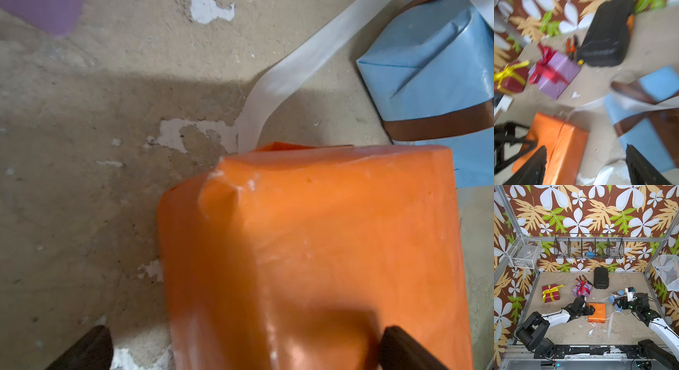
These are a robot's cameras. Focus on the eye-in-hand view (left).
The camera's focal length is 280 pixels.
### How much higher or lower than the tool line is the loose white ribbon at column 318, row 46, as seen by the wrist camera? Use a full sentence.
In the eye-in-hand camera, the up/down gap between the gripper's aim and the loose white ribbon at column 318, row 46 is 8 cm up.

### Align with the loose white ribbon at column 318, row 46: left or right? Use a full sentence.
The loose white ribbon at column 318, row 46 lies to the gripper's right.

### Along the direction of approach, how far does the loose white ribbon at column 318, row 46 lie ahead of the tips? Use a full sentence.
The approach depth from the fingertips to the loose white ribbon at column 318, row 46 is about 17 cm.

